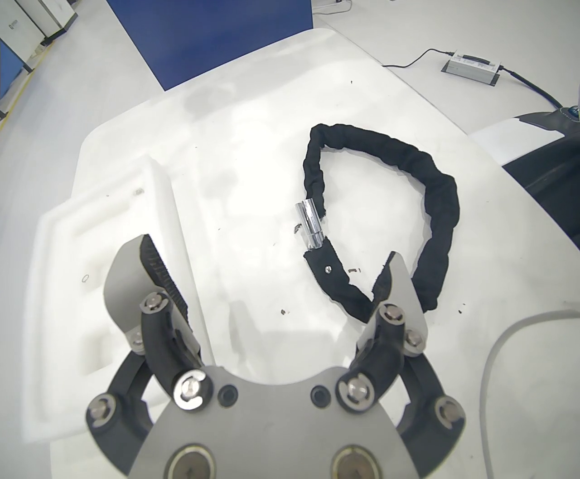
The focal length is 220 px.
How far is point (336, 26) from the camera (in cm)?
161.3
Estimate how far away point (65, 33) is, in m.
3.662
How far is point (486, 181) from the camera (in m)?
0.228
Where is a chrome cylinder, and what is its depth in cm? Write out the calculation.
Position in the image: (310, 222)
Opposite edges: (303, 200), (317, 248)
Size in the image = sqrt((317 - 303)^2 + (248 - 200)^2) = 50 px
True size ≈ 5.1 cm
Depth = focal length * true size / size in the image = 220 * 5.1 / 50 = 22.4 cm
